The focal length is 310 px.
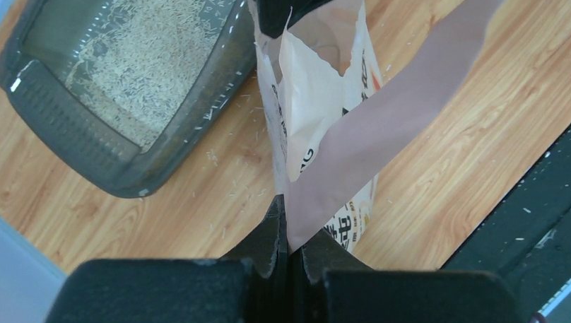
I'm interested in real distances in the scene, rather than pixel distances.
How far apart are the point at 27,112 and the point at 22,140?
0.408ft

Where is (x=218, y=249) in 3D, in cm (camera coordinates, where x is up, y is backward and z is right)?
(-12.4, -43.0, -9.4)

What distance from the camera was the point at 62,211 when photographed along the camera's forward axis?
1.524ft

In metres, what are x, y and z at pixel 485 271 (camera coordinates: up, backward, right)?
(-0.138, -0.372, 0.252)

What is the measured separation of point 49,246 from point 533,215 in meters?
0.678

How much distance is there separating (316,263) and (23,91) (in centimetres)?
45.8

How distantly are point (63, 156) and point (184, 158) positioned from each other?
153 millimetres

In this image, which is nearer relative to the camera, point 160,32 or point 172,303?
point 172,303

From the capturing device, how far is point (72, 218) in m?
0.463

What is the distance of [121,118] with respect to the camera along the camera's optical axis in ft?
1.434

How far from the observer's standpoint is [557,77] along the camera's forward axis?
354 mm

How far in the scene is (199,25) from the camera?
1.352 ft

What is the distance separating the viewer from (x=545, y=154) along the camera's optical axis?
0.358m

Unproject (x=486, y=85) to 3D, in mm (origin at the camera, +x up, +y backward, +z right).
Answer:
(93, -366, 247)

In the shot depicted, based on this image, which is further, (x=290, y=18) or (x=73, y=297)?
(x=290, y=18)

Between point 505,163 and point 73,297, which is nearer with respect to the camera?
point 73,297

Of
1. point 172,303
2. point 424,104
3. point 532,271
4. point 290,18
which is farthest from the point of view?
point 532,271

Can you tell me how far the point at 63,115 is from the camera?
37.5 cm

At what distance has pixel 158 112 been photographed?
0.429 m

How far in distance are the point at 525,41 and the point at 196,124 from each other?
401 millimetres

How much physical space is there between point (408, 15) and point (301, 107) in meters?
0.331

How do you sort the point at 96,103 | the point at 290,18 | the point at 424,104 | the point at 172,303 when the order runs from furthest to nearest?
1. the point at 96,103
2. the point at 290,18
3. the point at 424,104
4. the point at 172,303

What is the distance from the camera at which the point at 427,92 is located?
0.090 metres
